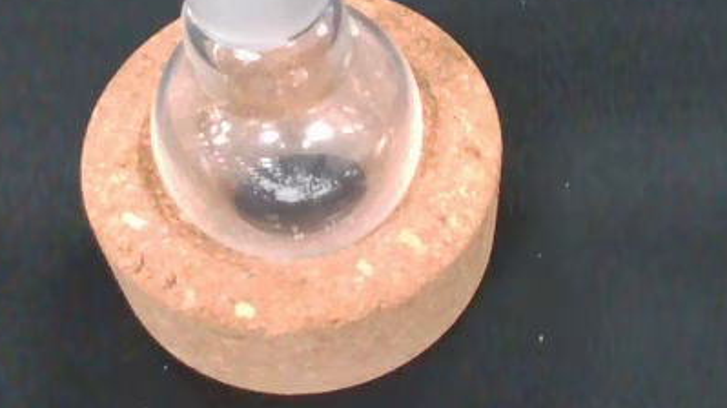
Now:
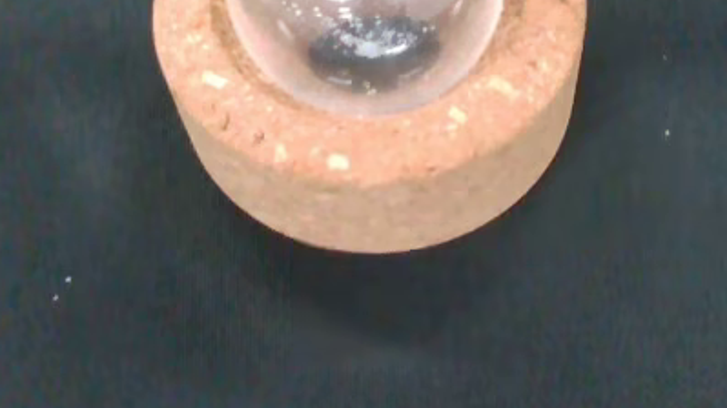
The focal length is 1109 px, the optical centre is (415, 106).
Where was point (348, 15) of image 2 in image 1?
[268, 163]
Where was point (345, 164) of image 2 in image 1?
[251, 313]
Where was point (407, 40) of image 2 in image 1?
[326, 186]
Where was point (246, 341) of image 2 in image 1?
out of view
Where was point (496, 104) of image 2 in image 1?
[403, 258]
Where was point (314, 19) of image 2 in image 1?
[235, 166]
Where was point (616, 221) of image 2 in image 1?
[524, 372]
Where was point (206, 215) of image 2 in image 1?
[124, 347]
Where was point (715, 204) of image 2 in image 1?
[621, 360]
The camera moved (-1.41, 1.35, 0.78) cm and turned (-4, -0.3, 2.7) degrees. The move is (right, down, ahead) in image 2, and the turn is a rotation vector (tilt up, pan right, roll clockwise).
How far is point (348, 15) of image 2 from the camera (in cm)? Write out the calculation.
Same point in image 1: (268, 163)
Lens distortion: small
Without the rotation = (268, 163) rotated by (4, 0.3, -2.7) degrees = (275, 92)
Shift in y = 92 - 15 = 77 px
Pixels from centre = 92 - 106 = -14 px
Depth = (focal length × move down - pixels from centre × move ahead) / shift = (1109 × 1.35 - (-14) × 0.78) / 77 = (1497.15 - (-10.92)) / 77 = 1508.07 / 77 = 19.6 cm
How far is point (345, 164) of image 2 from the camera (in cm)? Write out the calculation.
Same point in image 1: (251, 313)
Lens distortion: small
Without the rotation = (251, 313) rotated by (4, 0.3, -2.7) degrees = (267, 241)
Shift in x = 267 - 345 = -78 px
Pixels from centre = 267 - 415 = -148 px
Depth = (focal length × move right - pixels from centre × move ahead) / shift = (1109 × (-1.41) - (-148) × 0.78) / (-78) = (-1563.69 - (-115.44)) / (-78) = -1448.25 / (-78) = 18.6 cm
